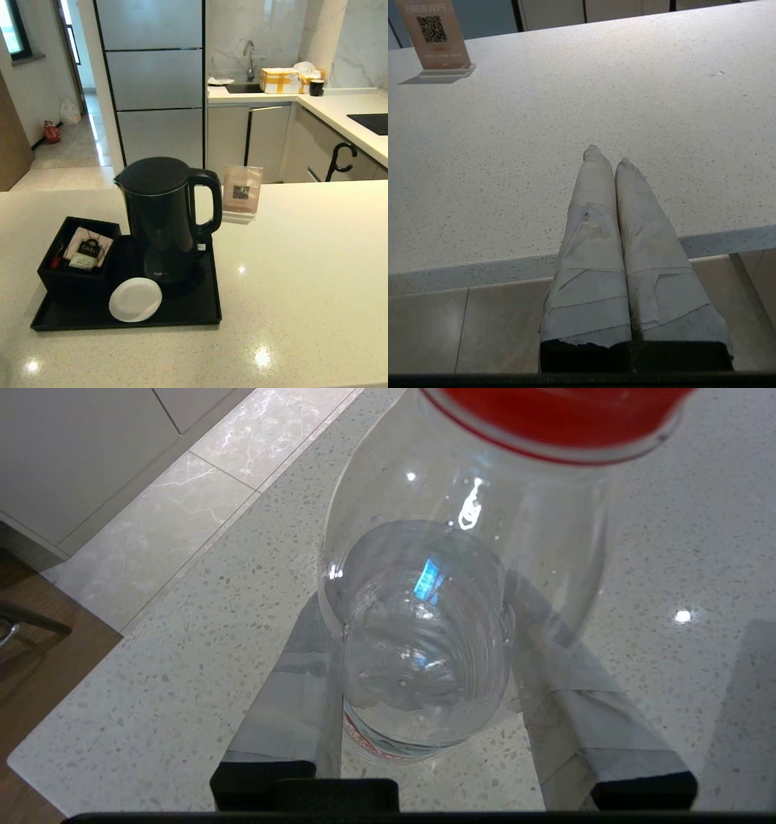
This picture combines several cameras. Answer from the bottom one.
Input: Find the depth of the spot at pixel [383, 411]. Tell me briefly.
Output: 314 mm, roughly.
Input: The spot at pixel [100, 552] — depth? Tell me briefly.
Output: Maybe 1234 mm.
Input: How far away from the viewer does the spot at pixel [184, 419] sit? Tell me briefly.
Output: Approximately 1284 mm.
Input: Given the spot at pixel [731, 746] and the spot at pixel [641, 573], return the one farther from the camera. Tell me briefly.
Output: That's the spot at pixel [641, 573].
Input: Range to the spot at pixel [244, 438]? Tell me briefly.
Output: I'd estimate 1355 mm.
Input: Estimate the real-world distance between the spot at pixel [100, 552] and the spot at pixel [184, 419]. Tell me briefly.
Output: About 514 mm.
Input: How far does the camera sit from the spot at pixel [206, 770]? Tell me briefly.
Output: Looks like 212 mm.
